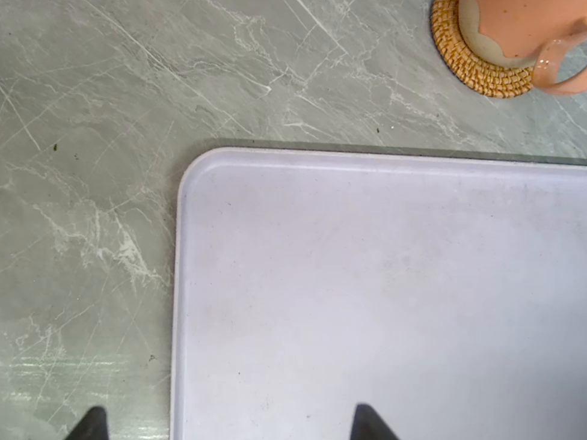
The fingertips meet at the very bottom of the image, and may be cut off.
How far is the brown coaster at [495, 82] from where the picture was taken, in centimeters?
32.3 centimeters
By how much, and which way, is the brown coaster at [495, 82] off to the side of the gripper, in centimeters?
21.0 centimeters right
